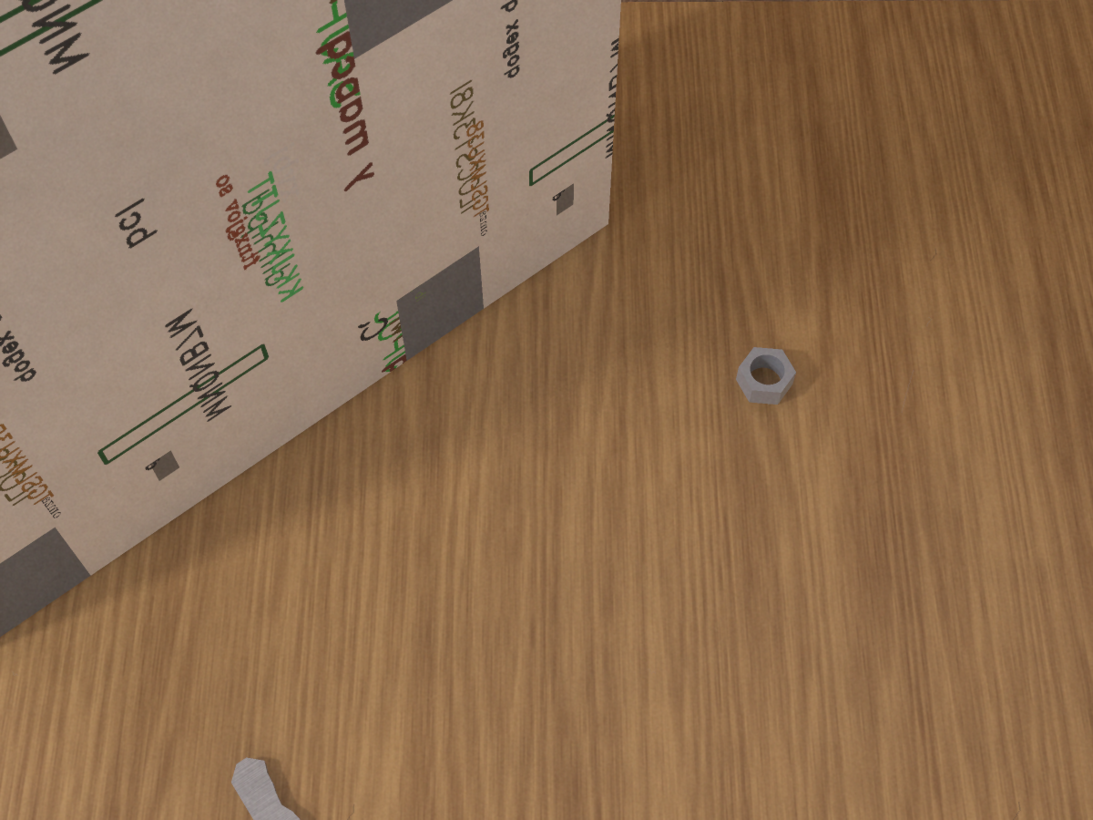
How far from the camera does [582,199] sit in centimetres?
39.2

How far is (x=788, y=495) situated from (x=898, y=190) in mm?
101

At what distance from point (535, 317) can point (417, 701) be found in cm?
10.9

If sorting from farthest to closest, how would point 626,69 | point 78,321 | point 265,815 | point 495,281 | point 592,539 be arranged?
point 626,69 → point 495,281 → point 592,539 → point 265,815 → point 78,321

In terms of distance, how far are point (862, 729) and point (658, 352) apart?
0.110 m

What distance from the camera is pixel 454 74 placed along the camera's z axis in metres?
0.314

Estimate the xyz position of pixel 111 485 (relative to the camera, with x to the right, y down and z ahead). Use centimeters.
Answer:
(-10.0, 1.7, 34.0)

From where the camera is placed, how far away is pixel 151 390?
1.062ft

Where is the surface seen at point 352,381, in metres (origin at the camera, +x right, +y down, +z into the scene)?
(-0.050, -0.007, 0.380)

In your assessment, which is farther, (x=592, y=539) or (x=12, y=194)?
(x=592, y=539)

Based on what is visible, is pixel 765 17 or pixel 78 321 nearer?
pixel 78 321

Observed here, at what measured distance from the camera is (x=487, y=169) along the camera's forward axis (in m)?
0.349

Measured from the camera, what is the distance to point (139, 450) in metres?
0.338

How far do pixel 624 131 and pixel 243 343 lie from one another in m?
0.146

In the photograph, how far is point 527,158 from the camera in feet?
1.174

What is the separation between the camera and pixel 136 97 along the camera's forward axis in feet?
0.842

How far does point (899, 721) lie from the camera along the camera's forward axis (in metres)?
0.347
